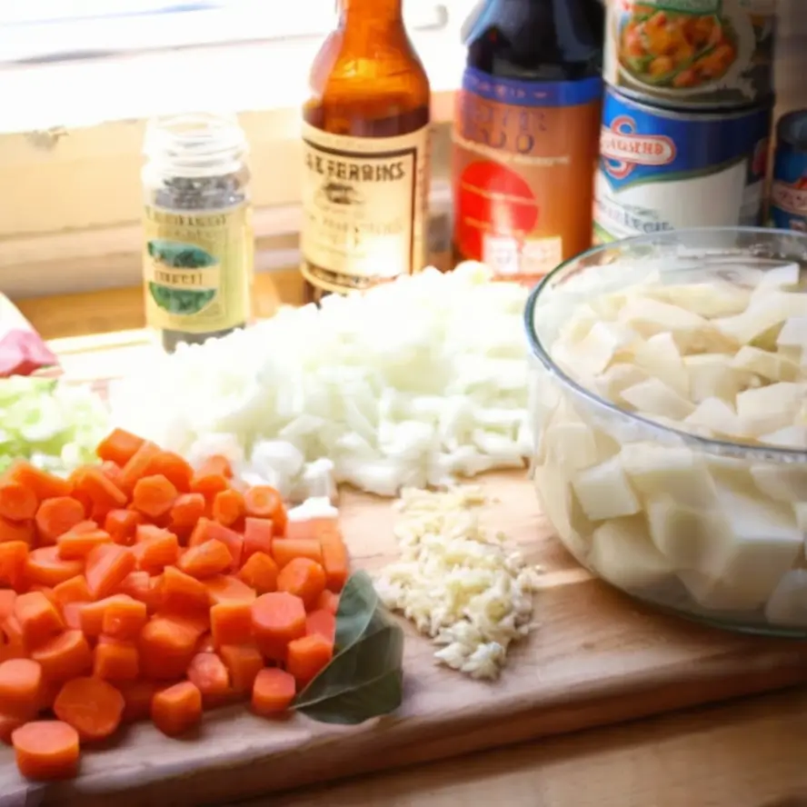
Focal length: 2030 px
Operator: Let's figure out how wide the chopped carrot near x=90, y=707 is. Measure in millimetres.
Robot: 20 mm wide.
Operator: Quick check: width of the bottle label near x=524, y=171? Measure in millimetres.
Robot: 63 mm or so.
Operator: How long is the pile of chopped white onion near x=353, y=387 please? Measure in millimetres.
Robot: About 170 mm.
